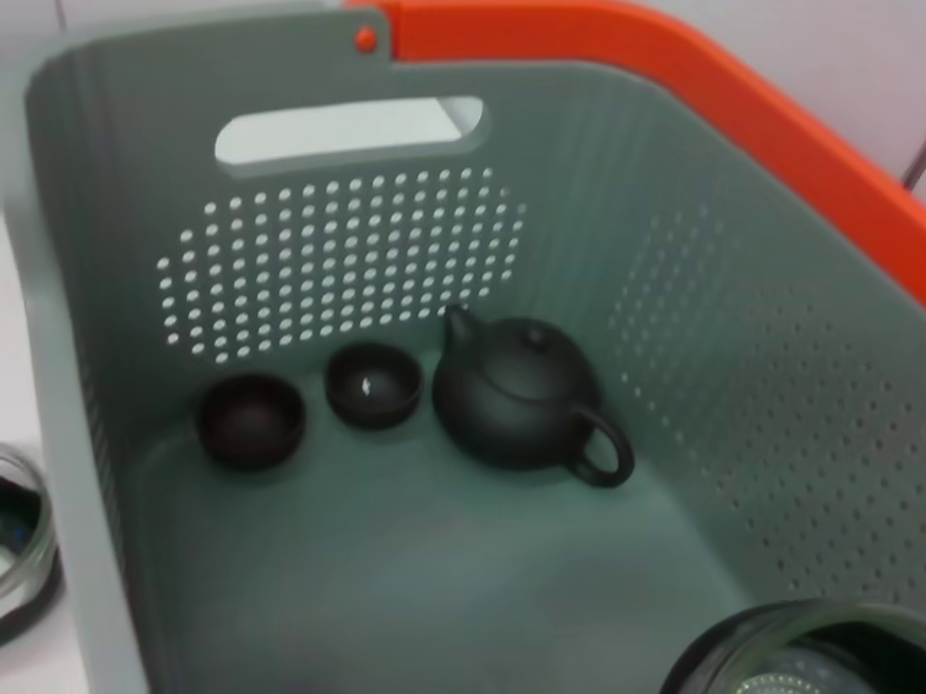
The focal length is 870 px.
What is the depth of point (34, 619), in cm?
33.4
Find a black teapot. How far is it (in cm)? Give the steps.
Pixel: (515, 386)
Endpoints: (523, 468), (552, 325)
Span in the image = sqrt((552 - 523)^2 + (468 - 325)^2) = 146 px
Real span ≈ 7.2 cm
Depth = focal length * real span / span in the image = 870 * 7.2 / 146 = 42.9 cm
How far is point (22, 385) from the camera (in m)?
0.410
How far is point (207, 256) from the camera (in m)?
0.349
